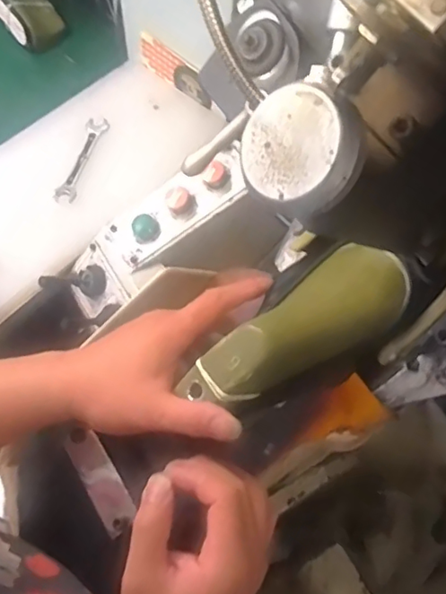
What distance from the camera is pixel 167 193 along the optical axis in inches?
30.34

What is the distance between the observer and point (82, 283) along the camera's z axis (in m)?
0.798

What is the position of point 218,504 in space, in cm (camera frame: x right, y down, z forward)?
(-0.3, 12.8, 35.0)

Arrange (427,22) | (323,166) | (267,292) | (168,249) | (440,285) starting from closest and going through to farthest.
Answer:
(427,22), (323,166), (440,285), (267,292), (168,249)

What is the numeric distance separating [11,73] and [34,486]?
82.9cm

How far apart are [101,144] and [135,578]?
2.387ft

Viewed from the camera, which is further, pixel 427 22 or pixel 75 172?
pixel 75 172

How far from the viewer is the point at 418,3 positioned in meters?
0.171

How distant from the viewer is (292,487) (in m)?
0.640

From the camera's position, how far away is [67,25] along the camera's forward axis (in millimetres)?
1051

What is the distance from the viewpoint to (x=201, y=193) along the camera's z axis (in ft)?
2.523

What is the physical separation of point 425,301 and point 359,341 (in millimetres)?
50

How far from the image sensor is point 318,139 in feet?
0.651

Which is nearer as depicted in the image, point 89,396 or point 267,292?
point 89,396

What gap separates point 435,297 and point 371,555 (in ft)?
1.578

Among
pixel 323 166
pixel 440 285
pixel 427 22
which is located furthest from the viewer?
pixel 440 285

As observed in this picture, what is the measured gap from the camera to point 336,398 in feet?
1.938

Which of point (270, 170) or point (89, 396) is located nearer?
point (270, 170)

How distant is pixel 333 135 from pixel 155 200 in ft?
1.975

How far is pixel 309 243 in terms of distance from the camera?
42.9 centimetres

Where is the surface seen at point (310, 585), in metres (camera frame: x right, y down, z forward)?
(0.095, 0.311, 0.612)

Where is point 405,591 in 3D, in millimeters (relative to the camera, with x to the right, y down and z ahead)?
(218, 353, 681)

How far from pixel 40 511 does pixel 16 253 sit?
0.451 meters
